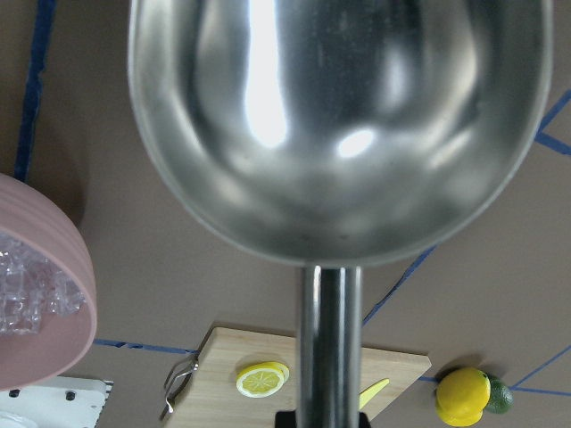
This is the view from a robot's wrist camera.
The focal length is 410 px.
> Tell me the distance from the viewpoint to the spot at 16,275.
30.0 cm
> How far off is the spot at 178,396 from the spot at 318,15?
54.8 cm
> how far away is the spot at 318,15 from the camera in this shot
12.7 cm
